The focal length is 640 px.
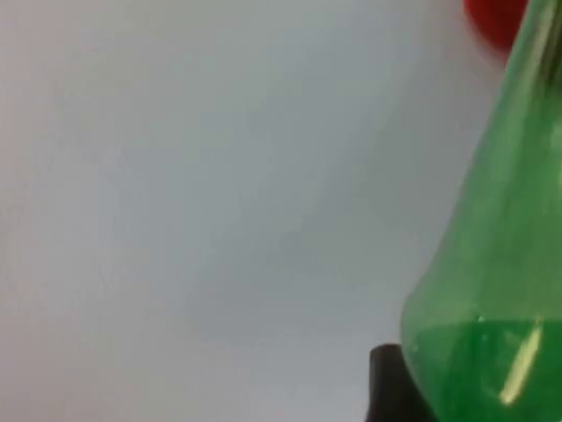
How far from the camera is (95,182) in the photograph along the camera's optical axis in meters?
0.260

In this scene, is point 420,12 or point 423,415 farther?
point 420,12

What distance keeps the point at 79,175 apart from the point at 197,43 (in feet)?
0.230

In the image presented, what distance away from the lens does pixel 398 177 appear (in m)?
0.248

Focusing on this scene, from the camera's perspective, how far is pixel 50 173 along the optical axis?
262 millimetres

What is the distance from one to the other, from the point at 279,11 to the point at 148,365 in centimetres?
14.8

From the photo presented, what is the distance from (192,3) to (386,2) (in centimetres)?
7.6

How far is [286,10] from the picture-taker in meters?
0.255

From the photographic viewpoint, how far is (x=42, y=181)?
0.262m

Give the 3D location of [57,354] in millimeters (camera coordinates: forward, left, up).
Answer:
(258, 88, -57)

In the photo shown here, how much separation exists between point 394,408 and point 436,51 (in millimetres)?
188

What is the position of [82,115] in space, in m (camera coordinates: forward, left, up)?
(0.262, 0.079, 0.038)

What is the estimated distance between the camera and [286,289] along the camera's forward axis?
25.0 cm

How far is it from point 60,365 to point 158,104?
4.33 inches

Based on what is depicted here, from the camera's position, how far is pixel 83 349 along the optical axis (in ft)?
0.843

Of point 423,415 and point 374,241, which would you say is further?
point 374,241

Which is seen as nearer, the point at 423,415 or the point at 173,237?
the point at 423,415

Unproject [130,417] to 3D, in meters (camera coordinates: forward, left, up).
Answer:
(0.253, 0.058, -0.080)

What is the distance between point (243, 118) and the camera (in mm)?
256

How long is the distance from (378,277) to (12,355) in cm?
14.8

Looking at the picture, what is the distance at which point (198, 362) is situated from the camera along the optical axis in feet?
0.827
